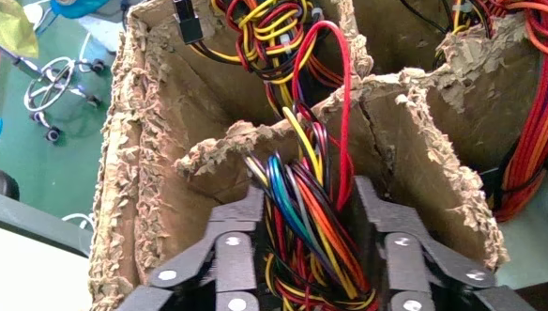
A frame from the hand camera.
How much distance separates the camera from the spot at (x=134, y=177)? 14.7 centimeters
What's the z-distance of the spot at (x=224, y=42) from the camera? 20.0 centimeters
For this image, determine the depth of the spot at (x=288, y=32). 16.5 centimeters
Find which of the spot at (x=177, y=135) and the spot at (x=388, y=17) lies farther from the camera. the spot at (x=388, y=17)
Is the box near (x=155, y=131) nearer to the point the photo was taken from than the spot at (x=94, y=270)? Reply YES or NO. NO
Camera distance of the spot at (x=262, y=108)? 22.4 centimeters
